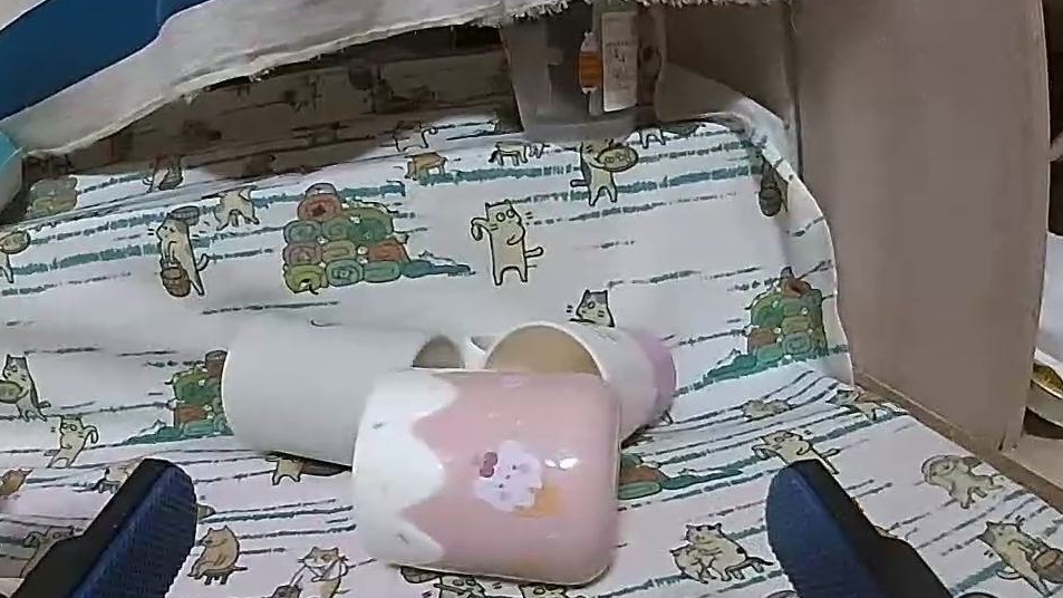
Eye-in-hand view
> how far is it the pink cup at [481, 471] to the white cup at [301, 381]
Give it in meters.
approximately 0.142 meters
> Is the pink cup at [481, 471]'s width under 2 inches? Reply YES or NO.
NO
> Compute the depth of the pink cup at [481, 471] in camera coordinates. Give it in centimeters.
approximately 22.9 centimeters
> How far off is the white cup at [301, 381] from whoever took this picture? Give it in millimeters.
approximately 337 millimeters
